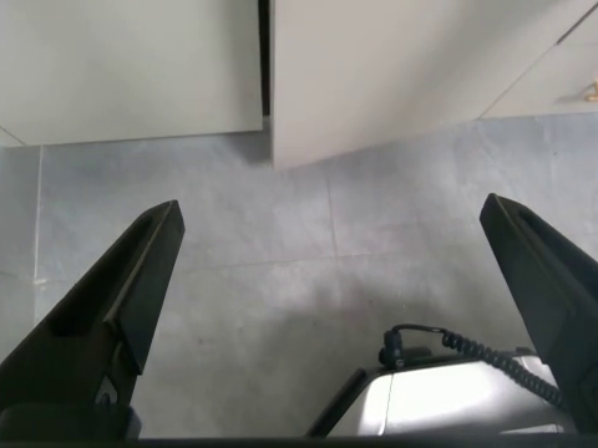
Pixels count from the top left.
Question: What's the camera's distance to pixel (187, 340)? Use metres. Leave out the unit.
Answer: 0.711

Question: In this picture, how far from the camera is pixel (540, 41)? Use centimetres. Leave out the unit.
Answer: 51.8

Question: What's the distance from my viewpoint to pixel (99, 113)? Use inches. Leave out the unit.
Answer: 22.9

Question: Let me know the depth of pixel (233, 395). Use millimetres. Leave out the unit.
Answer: 693

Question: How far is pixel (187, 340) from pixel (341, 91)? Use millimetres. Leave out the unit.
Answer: 498

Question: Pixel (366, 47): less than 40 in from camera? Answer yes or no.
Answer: Yes

